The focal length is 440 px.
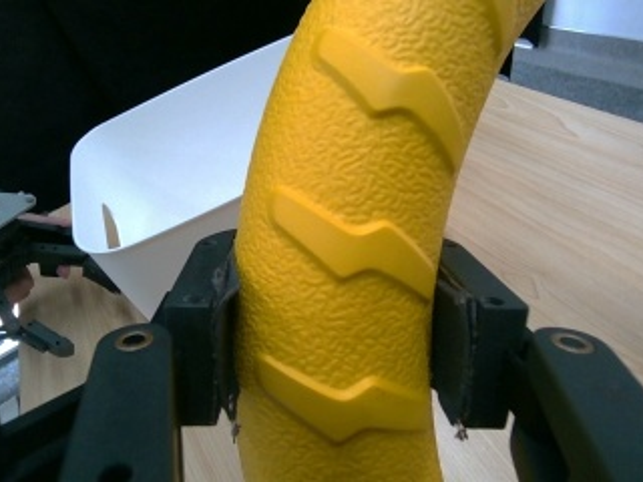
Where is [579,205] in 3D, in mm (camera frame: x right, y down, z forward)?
(207, -28, 366)

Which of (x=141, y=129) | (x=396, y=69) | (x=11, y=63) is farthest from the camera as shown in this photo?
(x=11, y=63)

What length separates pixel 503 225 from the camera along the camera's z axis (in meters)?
0.37

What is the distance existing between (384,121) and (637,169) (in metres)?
0.40

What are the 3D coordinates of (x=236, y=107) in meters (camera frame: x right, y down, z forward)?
(-0.079, -0.123, 0.398)

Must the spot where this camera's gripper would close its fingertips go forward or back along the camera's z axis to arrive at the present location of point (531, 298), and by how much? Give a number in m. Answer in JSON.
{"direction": "forward", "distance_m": 0.206}

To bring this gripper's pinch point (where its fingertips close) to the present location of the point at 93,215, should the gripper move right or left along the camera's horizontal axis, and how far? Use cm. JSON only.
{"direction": "left", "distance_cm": 16.3}

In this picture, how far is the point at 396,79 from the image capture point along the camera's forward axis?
2.76 inches

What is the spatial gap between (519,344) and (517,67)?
1.91 metres

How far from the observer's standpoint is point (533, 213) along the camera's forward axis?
1.220 ft

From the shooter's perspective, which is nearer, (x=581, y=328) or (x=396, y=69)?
(x=396, y=69)

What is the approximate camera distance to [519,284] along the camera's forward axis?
0.33m

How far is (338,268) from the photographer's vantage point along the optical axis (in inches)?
2.91

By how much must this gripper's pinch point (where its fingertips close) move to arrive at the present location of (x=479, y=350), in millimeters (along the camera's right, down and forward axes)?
(26, 12, -37)

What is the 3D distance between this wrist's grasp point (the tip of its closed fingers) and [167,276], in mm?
170

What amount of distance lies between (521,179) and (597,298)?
5.27 inches

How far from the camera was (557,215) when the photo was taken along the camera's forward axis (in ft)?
1.20

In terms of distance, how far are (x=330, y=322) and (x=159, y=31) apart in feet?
4.45

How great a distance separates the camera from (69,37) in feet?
3.55

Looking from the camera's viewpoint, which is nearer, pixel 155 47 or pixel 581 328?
pixel 581 328

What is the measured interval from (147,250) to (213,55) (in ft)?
4.09

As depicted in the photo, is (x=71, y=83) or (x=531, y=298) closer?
(x=531, y=298)

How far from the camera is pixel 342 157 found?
2.86 inches

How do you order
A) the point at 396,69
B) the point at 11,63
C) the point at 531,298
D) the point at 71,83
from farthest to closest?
the point at 71,83 > the point at 11,63 > the point at 531,298 > the point at 396,69

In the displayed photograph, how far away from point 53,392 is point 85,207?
0.18 meters

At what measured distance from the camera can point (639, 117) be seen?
1.35 metres

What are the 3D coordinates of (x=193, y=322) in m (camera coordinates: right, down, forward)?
(-0.021, 0.013, 0.070)
